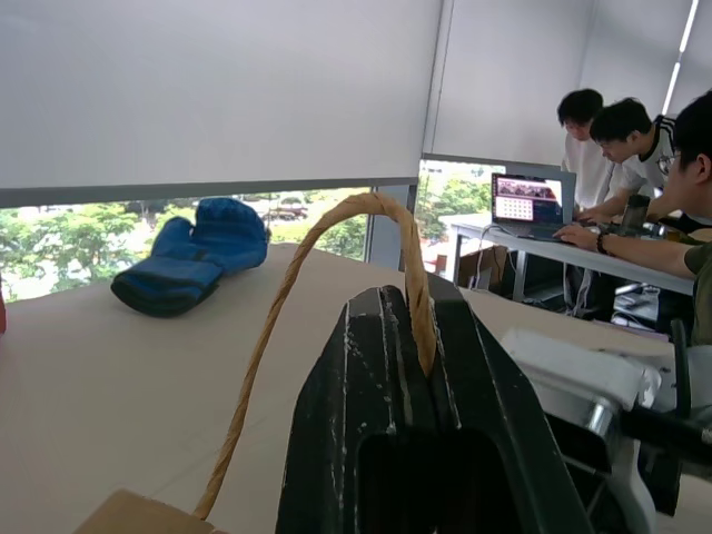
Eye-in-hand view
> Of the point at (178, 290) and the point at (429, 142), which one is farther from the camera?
The point at (429, 142).
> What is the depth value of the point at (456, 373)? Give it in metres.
About 0.063 m.
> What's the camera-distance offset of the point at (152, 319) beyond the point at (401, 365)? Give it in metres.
About 0.456 m.
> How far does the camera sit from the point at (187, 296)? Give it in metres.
About 0.524 m.
